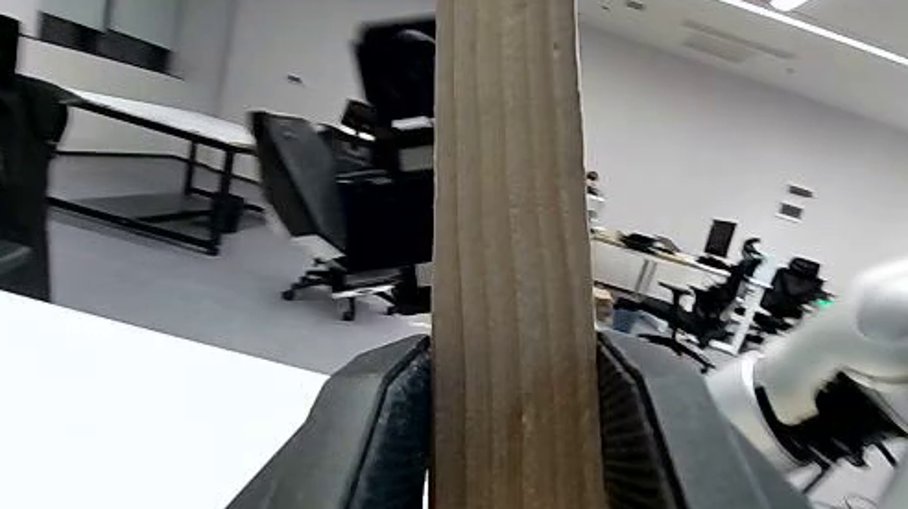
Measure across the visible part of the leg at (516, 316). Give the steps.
Real size: about 2.8 cm
Edges: (432, 316), (591, 316)
Size in pixels = 591 - 432 = 159 px
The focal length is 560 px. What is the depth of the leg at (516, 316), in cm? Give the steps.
Distance from the camera = focal length * real size / size in pixels = 560 * 2.8 / 159 = 9.9 cm
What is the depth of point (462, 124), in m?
0.108
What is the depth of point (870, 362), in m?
0.304
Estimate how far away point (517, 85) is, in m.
0.109
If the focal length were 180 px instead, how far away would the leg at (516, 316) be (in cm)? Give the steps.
Distance from the camera = focal length * real size / size in pixels = 180 * 2.8 / 159 = 3.2 cm
